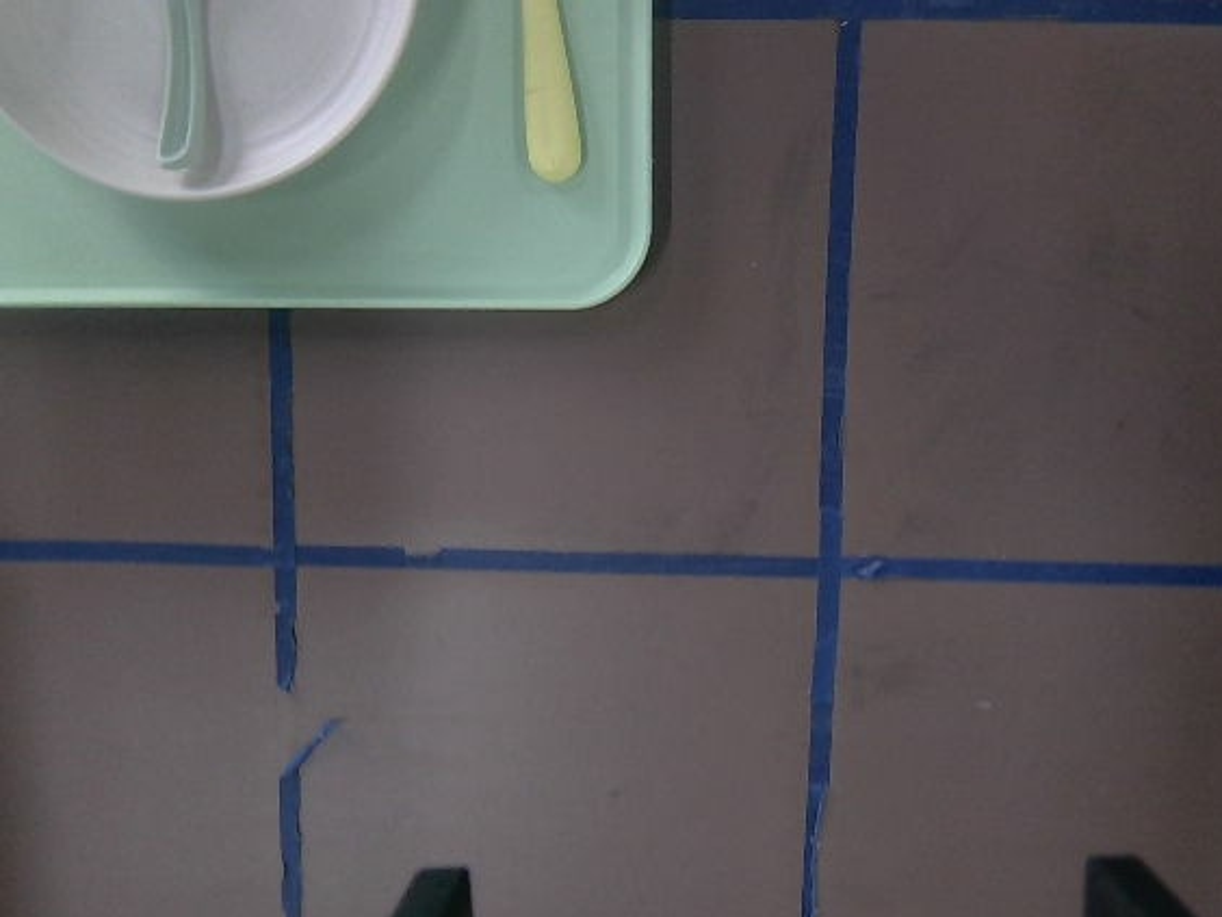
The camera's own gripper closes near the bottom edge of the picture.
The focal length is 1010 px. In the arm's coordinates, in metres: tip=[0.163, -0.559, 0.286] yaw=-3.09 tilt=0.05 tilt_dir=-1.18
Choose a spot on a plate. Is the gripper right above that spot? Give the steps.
Plate: at (284, 87)
Where the gripper would land: (742, 617)
Gap right in the picture ≈ -0.184 m
Gap up in the picture ≈ 0.228 m
Picture right, in the arm's axes = (cos(yaw), sin(yaw)) = (cos(-3.09), sin(-3.09)) = (-0.999, -0.052)
Picture up, in the arm's axes = (-sin(yaw), cos(yaw)) = (0.052, -0.999)
Move = gap right × picture right + gap up × picture up = -0.184 × (-0.999, -0.052) + 0.228 × (0.052, -0.999) = (0.196, -0.218) m
Target = tip + move = (0.163, -0.559) + (0.196, -0.218) = (0.359, -0.777) m
Length of the move = √(0.196² + (-0.218)²) = 0.293 m
Lined up (within 0.02 m)? 0.293 ≥ 0.02, so no
